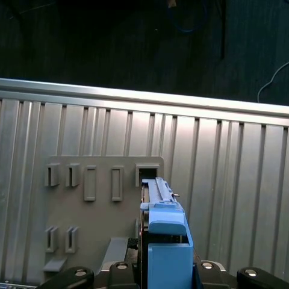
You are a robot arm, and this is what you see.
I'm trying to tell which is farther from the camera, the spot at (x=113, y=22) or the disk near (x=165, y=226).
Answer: spot at (x=113, y=22)
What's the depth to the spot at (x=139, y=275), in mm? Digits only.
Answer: 117
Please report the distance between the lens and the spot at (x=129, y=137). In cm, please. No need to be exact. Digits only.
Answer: 42
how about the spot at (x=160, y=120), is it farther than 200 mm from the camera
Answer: Yes.
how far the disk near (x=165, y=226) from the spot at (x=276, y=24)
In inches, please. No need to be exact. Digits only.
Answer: 58
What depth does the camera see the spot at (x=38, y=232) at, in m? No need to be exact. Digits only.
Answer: 0.42
